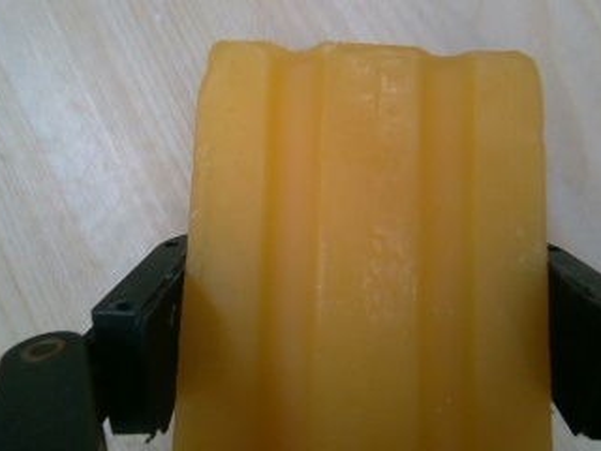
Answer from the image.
I want to know how far the surface at x=192, y=260 is from the camera. Answer in centimeters. Answer: Roughly 7.7 cm
Tell me which of the ridged orange-yellow bar @ x=367, y=188 and the surface at x=198, y=29 is more distant from the lens. Answer: The surface at x=198, y=29
From the ridged orange-yellow bar @ x=367, y=188, how far is the surface at x=76, y=220, in centimeters? Answer: Roughly 8.9 cm
distance the surface at x=278, y=265 and the surface at x=198, y=29
Answer in centimeters. Answer: Roughly 8.6 cm
What's the depth of the surface at x=250, y=59 in this frame, in centimeters? Answer: Roughly 7.9 cm
What's the camera's distance to the surface at x=76, y=220, in centimeters? Answer: Roughly 11.9 cm
Estimate how far from the lens the surface at x=278, y=265 is. Answer in centimeters. Answer: Roughly 7.5 cm
I need the actual distance from the surface at x=350, y=237 to the surface at x=192, y=260, not the on-screen one. Answer in centimeters. Answer: Roughly 3.0 cm
